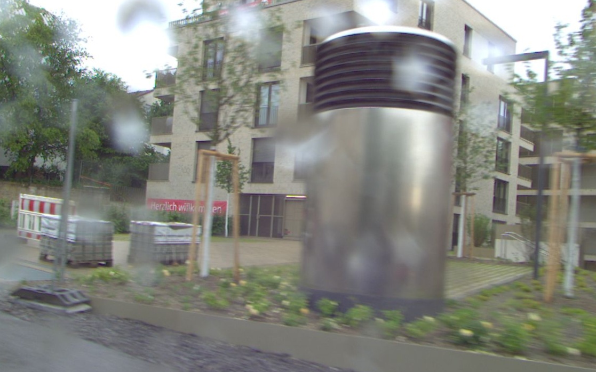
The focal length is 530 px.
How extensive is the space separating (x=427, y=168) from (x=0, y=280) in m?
6.01

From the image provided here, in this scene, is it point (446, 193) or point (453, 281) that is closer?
point (446, 193)

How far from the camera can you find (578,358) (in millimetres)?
4638

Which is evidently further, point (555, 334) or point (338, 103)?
point (338, 103)

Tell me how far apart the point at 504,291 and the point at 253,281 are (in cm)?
414

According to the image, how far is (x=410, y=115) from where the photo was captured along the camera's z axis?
18.8 ft

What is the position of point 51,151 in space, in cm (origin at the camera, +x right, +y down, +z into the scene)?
(-1569, -212, 3320)

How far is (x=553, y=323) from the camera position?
5.23 m

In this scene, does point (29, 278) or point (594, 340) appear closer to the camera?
point (594, 340)

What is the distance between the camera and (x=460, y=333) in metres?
5.05

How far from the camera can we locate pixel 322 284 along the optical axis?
5.87 m

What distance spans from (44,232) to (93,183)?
28.0 m

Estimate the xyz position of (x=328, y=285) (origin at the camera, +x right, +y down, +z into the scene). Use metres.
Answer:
(0.33, 1.05, 5.65)

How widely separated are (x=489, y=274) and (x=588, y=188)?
46062 millimetres

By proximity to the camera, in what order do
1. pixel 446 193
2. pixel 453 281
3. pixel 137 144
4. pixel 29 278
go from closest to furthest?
pixel 446 193
pixel 29 278
pixel 453 281
pixel 137 144

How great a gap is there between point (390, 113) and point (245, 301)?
264 centimetres

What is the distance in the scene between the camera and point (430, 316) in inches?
225

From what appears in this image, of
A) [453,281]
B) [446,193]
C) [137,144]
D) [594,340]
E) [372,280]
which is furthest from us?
[137,144]

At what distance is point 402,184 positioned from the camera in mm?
5702

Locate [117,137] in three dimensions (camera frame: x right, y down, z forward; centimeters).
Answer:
(-1470, -378, 4270)

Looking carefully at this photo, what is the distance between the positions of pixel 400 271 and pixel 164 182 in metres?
28.1

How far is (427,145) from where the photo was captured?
5.72 m

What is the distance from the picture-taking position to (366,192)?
5742 millimetres
